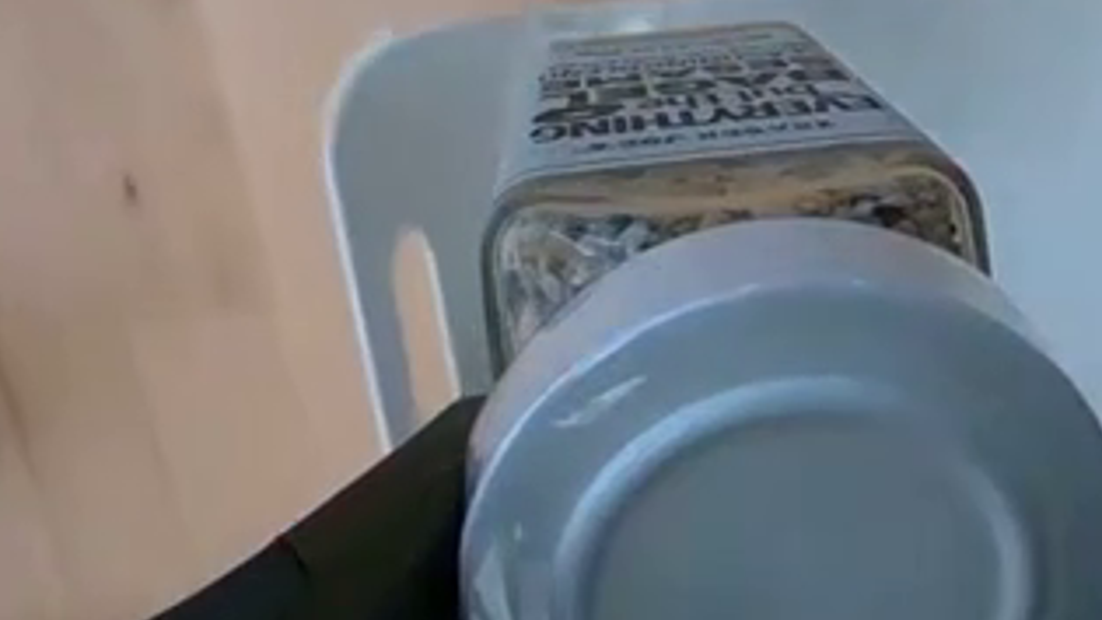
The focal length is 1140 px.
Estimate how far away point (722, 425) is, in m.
0.07
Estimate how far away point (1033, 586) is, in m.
0.08
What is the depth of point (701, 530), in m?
0.07
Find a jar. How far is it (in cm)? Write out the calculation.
Pixel: (708, 127)
Edges: (496, 213), (910, 126)
Size in pixels = √((910 − 496)² + (213 − 126)²) = 423 px
Real size ≈ 3.8 cm
Distance from the camera = focal length × real size ÷ size in pixels = 1140 × 3.8 ÷ 423 = 10.2 cm
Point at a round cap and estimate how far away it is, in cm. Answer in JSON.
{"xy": [792, 537], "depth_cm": 7.3}
